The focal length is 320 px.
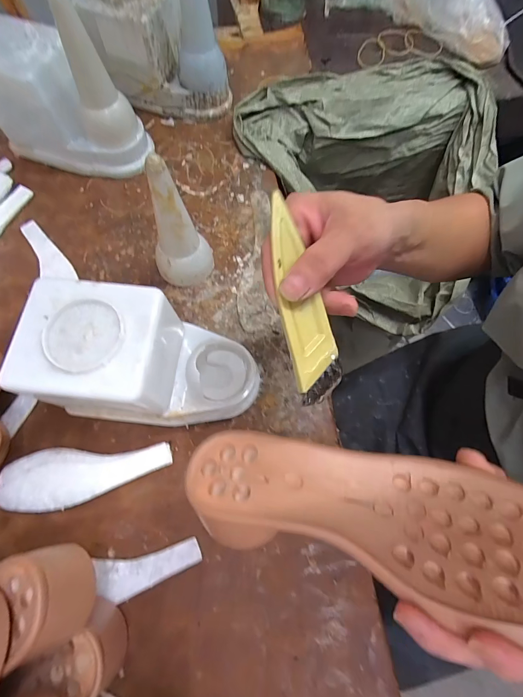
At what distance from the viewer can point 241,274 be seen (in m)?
0.408

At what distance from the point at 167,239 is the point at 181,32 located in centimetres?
35.2

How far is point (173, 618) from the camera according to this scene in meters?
0.291

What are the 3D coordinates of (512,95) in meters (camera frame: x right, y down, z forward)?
(0.427, -0.430, 0.538)

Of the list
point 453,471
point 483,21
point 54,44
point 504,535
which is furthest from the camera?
point 483,21

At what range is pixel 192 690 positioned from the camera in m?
0.273

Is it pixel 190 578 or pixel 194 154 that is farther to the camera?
pixel 194 154

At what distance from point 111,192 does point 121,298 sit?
0.899 feet

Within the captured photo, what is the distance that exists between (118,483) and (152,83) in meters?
0.543

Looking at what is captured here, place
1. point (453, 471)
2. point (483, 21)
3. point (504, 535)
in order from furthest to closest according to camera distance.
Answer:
point (483, 21)
point (453, 471)
point (504, 535)

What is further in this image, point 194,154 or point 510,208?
point 194,154

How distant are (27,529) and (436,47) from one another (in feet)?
3.056

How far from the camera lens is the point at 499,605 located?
0.167m

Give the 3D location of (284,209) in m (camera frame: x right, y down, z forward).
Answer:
(0.015, -0.090, 0.207)

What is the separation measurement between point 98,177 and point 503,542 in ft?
1.936

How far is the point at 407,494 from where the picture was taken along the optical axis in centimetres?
21.6

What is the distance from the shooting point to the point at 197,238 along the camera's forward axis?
35.9 centimetres

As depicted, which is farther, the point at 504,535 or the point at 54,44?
the point at 54,44

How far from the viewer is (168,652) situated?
0.282 m

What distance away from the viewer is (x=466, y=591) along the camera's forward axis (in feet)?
0.575

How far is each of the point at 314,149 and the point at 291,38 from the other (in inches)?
8.51

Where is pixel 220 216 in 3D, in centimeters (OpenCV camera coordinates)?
(-5.6, -18.2, 43.7)

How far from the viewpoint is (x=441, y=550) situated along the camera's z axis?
0.633 ft
